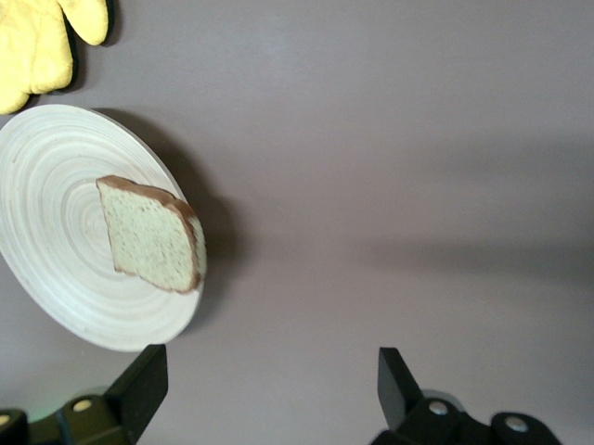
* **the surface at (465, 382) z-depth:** 37.4 cm
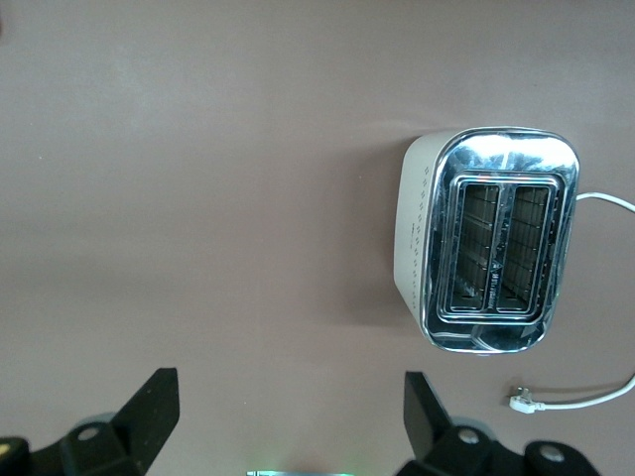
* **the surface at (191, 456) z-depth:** 67.2 cm
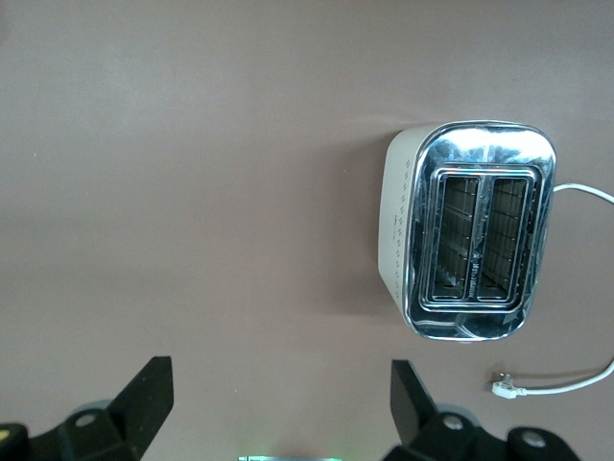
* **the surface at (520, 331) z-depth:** 62.8 cm
